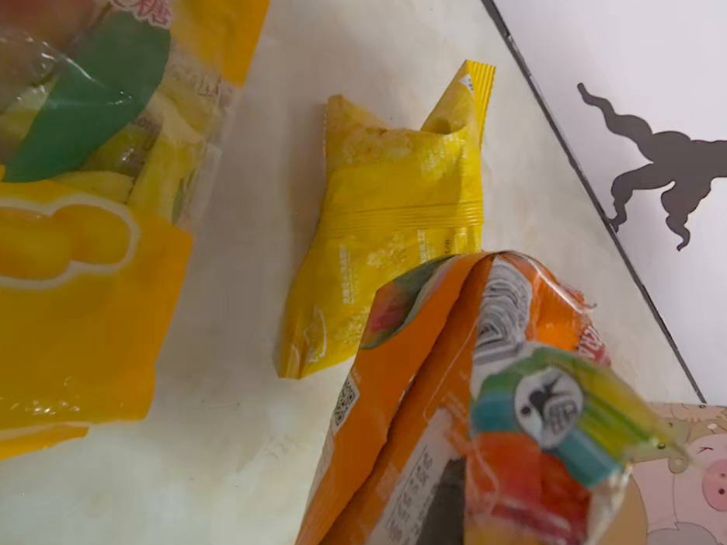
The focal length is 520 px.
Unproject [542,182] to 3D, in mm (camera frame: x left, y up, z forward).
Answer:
(-161, 75, 441)

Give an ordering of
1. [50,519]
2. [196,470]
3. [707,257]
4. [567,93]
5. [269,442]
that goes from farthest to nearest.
[707,257] > [567,93] > [269,442] > [196,470] > [50,519]

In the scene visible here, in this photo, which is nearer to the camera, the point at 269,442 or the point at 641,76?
the point at 269,442

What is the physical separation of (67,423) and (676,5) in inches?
17.80

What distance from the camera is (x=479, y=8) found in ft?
1.288

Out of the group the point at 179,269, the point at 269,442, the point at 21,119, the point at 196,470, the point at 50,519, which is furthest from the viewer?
the point at 269,442

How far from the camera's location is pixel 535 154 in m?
0.436

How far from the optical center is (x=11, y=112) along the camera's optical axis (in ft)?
0.494

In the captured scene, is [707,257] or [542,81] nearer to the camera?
[542,81]

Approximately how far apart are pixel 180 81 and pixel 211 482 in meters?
0.150

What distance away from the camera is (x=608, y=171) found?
525 mm

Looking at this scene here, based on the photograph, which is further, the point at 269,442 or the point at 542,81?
the point at 542,81

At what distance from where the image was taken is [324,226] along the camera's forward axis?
0.256 meters

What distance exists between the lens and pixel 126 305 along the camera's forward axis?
0.160 m

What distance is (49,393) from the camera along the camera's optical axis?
155mm

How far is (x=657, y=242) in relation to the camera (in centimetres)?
57.8

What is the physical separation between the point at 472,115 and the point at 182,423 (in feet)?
0.549

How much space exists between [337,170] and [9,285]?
0.131 metres

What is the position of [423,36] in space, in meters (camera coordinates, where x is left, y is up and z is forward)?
(-0.041, 0.154, 0.347)

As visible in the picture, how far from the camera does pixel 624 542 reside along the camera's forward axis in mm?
261

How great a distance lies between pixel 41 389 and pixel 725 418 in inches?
12.14

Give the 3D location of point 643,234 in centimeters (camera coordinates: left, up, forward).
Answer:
(-34.0, 4.1, 57.7)

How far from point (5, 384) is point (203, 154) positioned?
0.072 m
